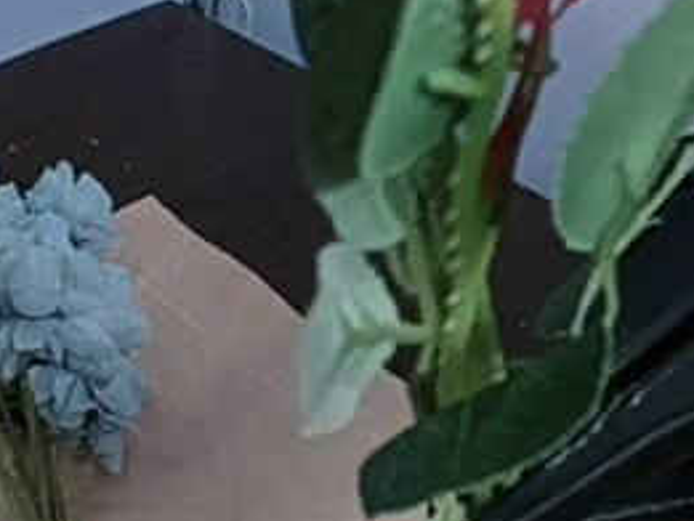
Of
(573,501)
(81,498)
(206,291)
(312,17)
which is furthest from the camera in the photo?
(206,291)

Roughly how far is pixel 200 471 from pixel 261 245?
182 mm

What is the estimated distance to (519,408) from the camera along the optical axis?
95 mm

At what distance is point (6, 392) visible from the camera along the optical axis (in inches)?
16.19

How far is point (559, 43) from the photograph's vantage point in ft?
2.23

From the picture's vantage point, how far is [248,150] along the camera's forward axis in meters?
0.65

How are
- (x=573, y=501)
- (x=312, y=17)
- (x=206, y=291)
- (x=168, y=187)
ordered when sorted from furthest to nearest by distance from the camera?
(x=168, y=187) > (x=206, y=291) > (x=573, y=501) > (x=312, y=17)

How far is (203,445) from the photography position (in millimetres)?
433

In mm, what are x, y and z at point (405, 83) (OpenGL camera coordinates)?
(5, 15, -74)

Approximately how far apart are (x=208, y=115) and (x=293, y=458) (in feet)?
1.04

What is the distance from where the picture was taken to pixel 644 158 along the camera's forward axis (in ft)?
0.28

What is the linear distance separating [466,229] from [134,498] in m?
0.35

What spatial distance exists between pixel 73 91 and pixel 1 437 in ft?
1.09

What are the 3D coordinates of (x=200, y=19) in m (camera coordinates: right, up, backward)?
(-0.136, 0.216, -0.787)

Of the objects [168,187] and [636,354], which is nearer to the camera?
[636,354]

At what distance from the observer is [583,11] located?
65.7 centimetres

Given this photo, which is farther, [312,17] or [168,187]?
[168,187]

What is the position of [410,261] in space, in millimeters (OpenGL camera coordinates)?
(6, 0, -89)

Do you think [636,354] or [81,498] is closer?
[636,354]

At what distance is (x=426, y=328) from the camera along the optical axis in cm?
9.4

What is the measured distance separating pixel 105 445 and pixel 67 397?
29 millimetres

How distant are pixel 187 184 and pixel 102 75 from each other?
15.3 centimetres

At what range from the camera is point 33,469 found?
38.9 cm
